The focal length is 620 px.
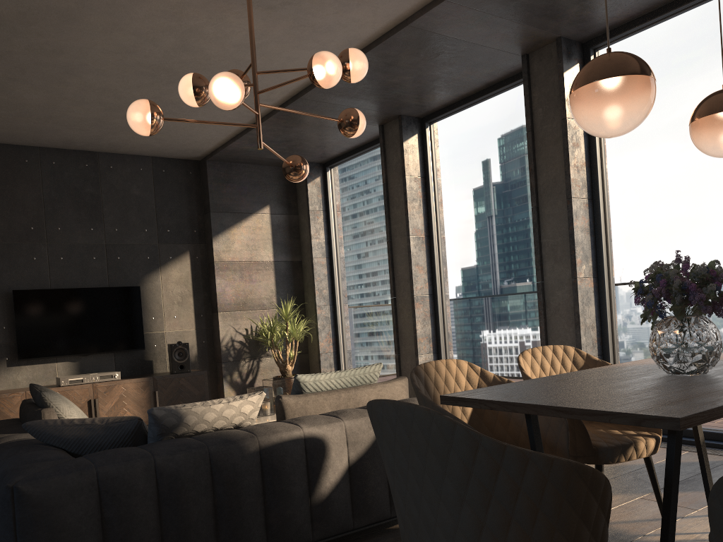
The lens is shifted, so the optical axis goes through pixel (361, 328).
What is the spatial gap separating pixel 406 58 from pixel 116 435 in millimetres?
3681

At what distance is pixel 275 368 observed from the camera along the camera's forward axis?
25.7 feet

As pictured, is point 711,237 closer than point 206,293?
Yes

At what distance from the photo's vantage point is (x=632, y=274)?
462cm

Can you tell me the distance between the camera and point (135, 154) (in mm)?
7082

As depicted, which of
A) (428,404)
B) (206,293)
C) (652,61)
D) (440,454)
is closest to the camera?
(440,454)

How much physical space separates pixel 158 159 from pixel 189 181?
418 mm

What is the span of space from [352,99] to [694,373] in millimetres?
4455

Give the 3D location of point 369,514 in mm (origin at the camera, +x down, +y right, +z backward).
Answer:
(846, 37, -2833)

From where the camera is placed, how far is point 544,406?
1643 mm

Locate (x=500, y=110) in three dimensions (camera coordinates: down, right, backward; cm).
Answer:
(-194, 124, -554)

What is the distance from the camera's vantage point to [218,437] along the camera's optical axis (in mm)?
2512

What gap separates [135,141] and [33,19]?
2691 millimetres

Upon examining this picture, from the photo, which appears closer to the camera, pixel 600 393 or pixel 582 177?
pixel 600 393

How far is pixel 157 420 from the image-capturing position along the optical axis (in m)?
2.49

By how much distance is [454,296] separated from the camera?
6.20m

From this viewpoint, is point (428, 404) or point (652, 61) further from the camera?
point (652, 61)

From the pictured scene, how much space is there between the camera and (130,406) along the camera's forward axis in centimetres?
650

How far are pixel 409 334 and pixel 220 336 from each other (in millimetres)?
2401

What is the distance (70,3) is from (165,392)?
156 inches

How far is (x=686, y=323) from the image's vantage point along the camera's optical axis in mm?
1981

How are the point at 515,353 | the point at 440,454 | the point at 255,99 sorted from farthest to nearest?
1. the point at 515,353
2. the point at 255,99
3. the point at 440,454

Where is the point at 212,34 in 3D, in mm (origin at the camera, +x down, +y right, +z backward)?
(-2034, -1028, -4314)
